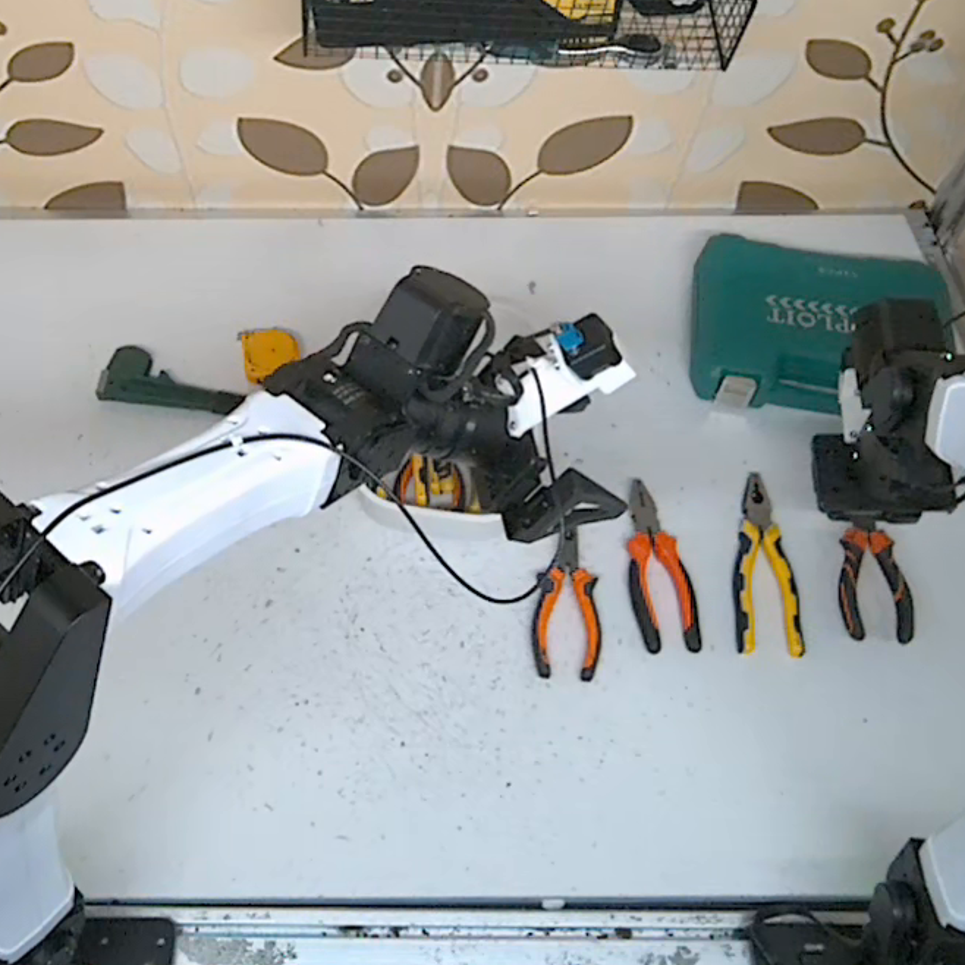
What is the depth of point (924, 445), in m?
0.708
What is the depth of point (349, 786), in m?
0.843
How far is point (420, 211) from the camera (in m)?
1.265
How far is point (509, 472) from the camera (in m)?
0.729
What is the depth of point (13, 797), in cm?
48.3
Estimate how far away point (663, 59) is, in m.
0.914
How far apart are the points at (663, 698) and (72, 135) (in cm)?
81.8
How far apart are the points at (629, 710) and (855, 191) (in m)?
0.683
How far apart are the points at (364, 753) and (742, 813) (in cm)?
29.5
